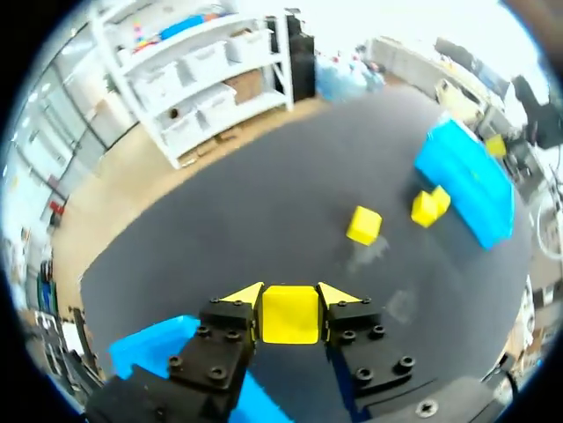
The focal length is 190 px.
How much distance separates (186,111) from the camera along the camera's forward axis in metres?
0.993

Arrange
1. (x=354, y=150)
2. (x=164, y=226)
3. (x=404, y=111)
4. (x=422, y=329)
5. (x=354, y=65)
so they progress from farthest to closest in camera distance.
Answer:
(x=354, y=65), (x=404, y=111), (x=354, y=150), (x=164, y=226), (x=422, y=329)

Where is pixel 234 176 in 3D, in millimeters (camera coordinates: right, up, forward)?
(-88, 61, 280)

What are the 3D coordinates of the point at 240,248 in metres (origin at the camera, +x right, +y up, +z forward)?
(-0.063, -0.043, 0.229)

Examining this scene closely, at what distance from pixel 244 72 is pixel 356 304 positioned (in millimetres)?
1604

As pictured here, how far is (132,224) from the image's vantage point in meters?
0.255

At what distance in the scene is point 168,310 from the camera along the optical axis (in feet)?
0.625

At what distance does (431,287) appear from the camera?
0.612 ft

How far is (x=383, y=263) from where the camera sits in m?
0.210

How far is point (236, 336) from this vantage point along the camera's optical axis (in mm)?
61

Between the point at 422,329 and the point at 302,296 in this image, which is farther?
the point at 422,329

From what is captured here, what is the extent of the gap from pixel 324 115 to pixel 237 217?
0.269m

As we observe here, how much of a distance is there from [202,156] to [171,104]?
1.782 feet

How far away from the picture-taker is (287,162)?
285 mm

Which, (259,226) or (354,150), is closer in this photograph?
(259,226)

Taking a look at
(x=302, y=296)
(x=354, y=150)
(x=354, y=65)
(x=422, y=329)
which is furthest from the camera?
(x=354, y=65)

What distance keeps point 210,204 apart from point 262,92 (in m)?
1.565

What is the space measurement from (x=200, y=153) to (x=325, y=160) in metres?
1.334

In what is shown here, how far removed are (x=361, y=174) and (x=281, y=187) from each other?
0.126 meters

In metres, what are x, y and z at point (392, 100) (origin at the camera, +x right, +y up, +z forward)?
(0.282, 0.316, 0.378)

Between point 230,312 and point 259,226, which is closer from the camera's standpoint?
point 230,312

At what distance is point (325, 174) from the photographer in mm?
272

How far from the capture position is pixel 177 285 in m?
0.208
